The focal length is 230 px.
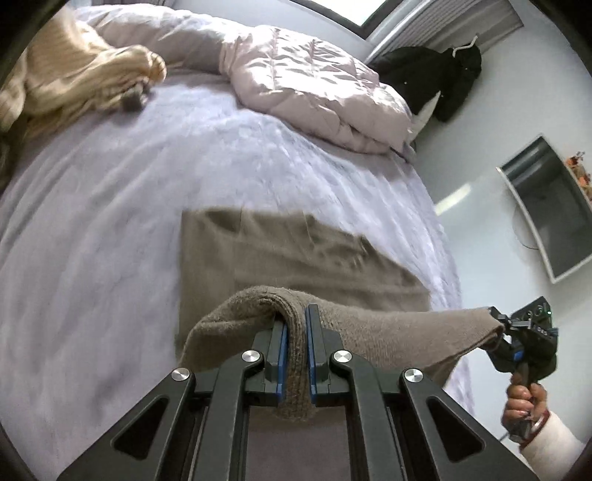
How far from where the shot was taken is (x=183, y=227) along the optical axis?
25.2cm

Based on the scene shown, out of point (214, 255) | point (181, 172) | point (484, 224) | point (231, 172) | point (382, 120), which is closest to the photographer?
point (214, 255)

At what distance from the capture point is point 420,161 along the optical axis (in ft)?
5.013

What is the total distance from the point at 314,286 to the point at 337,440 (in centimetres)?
20.9

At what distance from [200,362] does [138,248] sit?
0.595 feet

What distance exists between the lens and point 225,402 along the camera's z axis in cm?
5.4

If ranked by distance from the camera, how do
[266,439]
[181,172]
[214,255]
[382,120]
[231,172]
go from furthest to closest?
1. [382,120]
2. [231,172]
3. [181,172]
4. [214,255]
5. [266,439]

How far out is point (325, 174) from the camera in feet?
1.476

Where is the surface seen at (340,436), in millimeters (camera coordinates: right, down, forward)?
(50, 217, 203)

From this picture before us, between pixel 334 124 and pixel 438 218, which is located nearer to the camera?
pixel 334 124

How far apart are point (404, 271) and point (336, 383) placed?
1.382 feet

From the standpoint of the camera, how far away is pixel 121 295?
19.6 centimetres

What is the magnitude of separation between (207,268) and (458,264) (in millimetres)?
1388

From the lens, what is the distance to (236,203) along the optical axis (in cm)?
32.3

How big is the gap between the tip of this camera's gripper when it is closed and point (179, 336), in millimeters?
158

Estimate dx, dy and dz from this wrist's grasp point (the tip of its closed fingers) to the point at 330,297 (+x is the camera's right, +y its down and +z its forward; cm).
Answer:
(4.6, 2.9, 18.8)

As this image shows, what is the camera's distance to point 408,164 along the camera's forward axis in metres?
0.786

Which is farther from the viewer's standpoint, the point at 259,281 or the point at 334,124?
the point at 334,124

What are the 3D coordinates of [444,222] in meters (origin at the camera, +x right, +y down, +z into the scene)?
(0.963, -0.198, 1.287)

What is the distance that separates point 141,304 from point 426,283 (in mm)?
526

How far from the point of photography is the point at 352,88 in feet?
1.730

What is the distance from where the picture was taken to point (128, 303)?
0.198 metres

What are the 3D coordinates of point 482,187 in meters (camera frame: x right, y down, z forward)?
(1.112, -0.392, 1.015)

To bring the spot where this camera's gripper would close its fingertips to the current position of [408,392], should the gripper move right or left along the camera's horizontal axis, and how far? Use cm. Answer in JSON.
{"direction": "right", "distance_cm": 3.5}

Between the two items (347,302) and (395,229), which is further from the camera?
(395,229)

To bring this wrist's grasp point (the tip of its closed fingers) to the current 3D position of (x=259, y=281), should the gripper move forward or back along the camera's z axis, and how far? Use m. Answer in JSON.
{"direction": "forward", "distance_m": 0.145}

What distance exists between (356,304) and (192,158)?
1.135 ft
